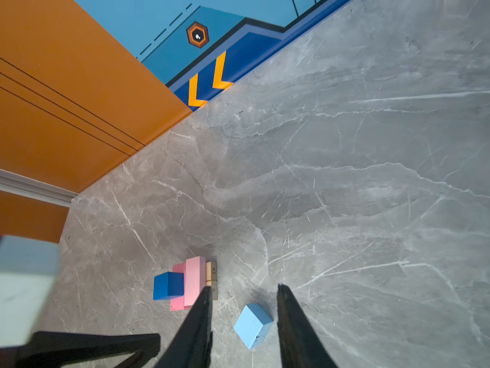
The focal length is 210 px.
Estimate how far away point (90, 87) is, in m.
0.479
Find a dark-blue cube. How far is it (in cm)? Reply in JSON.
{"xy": [169, 282], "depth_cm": 29.1}
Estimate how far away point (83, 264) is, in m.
0.547
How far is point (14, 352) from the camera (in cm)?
11.4
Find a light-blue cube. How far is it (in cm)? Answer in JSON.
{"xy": [254, 322], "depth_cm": 23.7}
